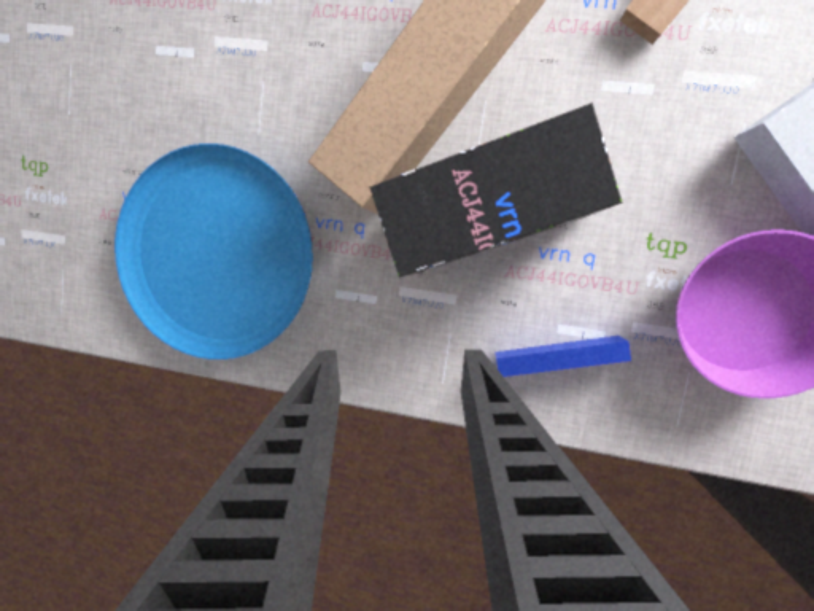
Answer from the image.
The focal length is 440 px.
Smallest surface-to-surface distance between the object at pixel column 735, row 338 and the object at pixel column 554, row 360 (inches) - 1 inch
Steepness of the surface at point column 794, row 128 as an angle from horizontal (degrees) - 0 deg
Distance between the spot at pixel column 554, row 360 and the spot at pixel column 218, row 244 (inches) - 10 inches
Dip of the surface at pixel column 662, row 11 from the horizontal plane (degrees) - 0 deg
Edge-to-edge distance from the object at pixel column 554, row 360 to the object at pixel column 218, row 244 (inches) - 5 inches
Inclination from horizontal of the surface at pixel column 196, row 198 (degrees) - 0 deg
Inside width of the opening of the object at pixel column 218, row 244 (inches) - 6 inches
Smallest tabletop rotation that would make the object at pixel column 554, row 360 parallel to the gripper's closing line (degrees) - 10 deg
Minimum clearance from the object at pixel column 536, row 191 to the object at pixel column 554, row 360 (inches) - 3 inches
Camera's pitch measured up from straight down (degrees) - 11 deg
